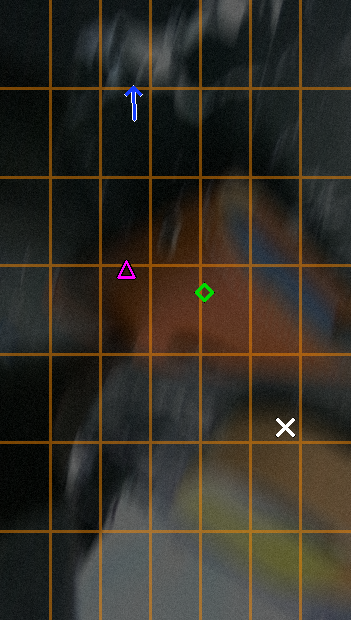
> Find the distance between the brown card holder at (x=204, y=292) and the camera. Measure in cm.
8.0cm
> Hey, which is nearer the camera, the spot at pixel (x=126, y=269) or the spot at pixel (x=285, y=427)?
The spot at pixel (x=126, y=269)
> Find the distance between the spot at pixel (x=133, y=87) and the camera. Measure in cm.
9.7cm
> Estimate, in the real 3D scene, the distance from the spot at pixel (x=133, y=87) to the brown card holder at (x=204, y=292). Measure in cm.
6.9cm
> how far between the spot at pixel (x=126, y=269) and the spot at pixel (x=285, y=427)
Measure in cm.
11.0cm
